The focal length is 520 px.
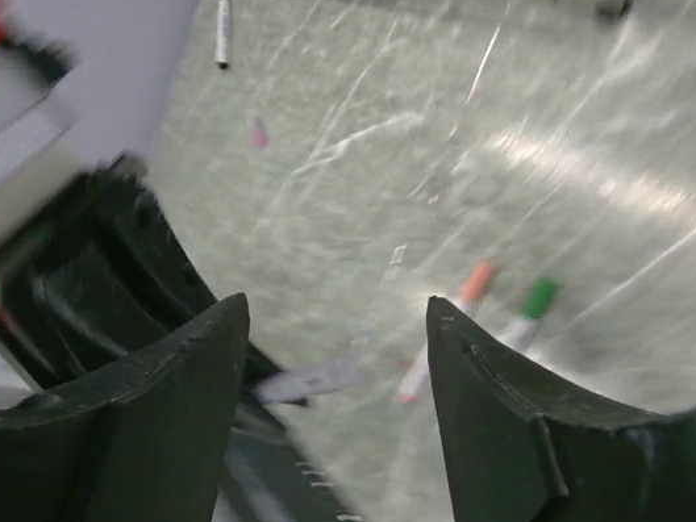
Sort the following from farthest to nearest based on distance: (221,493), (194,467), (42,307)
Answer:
1. (221,493)
2. (42,307)
3. (194,467)

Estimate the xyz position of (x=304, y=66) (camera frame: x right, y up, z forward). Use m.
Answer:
(-0.045, 0.204, 0.533)

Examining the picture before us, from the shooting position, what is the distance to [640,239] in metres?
0.298

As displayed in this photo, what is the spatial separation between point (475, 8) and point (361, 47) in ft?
0.397

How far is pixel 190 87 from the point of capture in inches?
27.82

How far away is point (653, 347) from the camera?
0.288 meters

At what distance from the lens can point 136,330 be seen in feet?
0.619

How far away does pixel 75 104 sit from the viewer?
0.708 m

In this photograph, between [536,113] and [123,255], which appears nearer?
[123,255]

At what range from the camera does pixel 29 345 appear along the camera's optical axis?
0.173 metres

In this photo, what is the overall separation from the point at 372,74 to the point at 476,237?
0.191 metres

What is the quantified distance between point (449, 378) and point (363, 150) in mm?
371

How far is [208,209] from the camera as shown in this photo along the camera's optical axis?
63.5 centimetres

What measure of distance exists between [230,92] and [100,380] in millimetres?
597

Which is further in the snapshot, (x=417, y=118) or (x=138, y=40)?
(x=138, y=40)

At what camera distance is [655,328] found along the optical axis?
288mm

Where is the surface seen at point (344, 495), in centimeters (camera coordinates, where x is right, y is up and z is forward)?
(-0.3, -19.5, 43.7)

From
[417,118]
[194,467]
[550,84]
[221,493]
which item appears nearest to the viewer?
[194,467]

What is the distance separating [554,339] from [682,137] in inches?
5.51

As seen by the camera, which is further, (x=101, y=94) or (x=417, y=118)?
(x=101, y=94)

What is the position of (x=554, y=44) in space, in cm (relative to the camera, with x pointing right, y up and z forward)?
(14.1, 14.9, 34.5)

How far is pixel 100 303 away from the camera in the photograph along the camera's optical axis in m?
0.178

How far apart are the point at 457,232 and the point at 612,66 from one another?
0.148 meters
